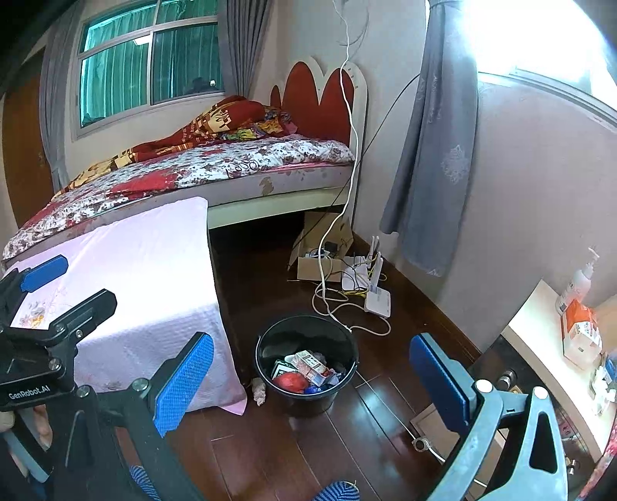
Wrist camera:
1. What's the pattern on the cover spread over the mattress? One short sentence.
It has a busy red and white pattern with dark patches.
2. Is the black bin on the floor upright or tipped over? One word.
Upright
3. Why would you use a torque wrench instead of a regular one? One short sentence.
It lets you tighten a fastener to a set torque so you don't over- or under-tighten it.
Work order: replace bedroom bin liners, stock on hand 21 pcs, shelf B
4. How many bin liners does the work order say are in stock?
21 pcs
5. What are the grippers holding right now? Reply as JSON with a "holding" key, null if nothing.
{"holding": null}
6. Which one is more in the foreground, the spot at (420,442) or pixel (422,390)? Reply in plain English.
Checking the spot at (420,442) against pixel (422,390), the one with less depth is the spot at (420,442).
7. Which is closer to where the photo was taken from, the dark wooden floor at (270,442) or pixel (241,106)? Reply in plain English.
Checking the dark wooden floor at (270,442) against pixel (241,106), the one with less depth is the dark wooden floor at (270,442).
8. Of pixel (250,274) and the spot at (309,362), which is a longer way from the camera? Reply in plain English.
Ranking pixel (250,274) and the spot at (309,362) by depth, the farther comes out as pixel (250,274).
